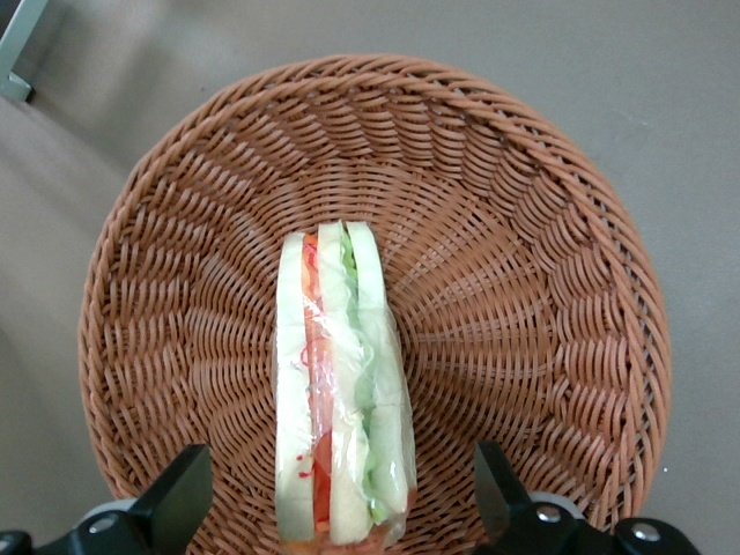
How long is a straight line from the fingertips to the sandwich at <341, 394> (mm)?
12
